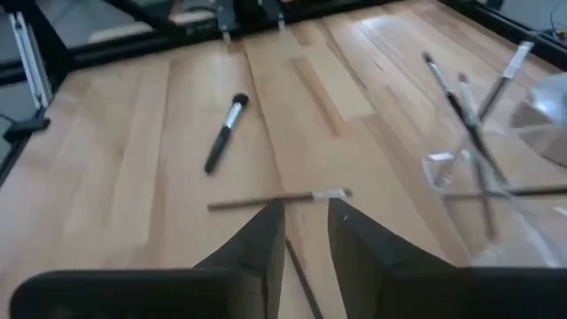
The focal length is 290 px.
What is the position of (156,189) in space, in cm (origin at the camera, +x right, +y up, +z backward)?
(-13.7, -3.0, -31.4)

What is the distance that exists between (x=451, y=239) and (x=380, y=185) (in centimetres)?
7.5

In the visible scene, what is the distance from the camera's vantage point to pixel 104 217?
0.972ft

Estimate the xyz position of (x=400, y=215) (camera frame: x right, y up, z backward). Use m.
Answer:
(0.108, -0.049, -0.258)

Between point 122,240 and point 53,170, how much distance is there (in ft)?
0.54

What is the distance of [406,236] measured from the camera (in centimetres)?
24.5

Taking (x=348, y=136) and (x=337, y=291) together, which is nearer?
(x=337, y=291)

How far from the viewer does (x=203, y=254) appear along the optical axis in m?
0.26

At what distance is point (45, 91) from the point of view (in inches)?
18.31

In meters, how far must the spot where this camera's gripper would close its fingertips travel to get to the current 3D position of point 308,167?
0.20

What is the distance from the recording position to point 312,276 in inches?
9.13

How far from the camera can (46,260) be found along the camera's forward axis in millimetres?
270

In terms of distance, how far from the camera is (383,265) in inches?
2.47

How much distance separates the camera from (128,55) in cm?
54.0

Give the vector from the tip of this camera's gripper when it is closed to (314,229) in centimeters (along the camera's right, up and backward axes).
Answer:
(2.0, -4.3, -15.1)

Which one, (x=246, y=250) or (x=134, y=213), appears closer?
(x=246, y=250)

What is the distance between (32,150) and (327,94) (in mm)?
410

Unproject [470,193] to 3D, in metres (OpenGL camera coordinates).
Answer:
(0.176, -0.030, -0.265)

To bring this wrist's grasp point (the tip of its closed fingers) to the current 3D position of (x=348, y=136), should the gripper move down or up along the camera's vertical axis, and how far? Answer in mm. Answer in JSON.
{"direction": "up", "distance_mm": 48}

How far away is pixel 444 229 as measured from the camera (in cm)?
24.5

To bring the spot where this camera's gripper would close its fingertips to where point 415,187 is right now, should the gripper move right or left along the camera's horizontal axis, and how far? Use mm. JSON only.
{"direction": "right", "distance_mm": 120}

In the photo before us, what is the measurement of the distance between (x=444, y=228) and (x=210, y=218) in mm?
213

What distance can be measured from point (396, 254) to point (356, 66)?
413 mm

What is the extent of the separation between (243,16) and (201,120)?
0.887ft

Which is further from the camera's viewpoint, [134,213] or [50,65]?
[50,65]

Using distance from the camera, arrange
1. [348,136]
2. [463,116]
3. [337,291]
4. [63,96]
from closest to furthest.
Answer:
[337,291] → [463,116] → [348,136] → [63,96]

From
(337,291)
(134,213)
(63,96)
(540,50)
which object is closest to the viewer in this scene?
(337,291)
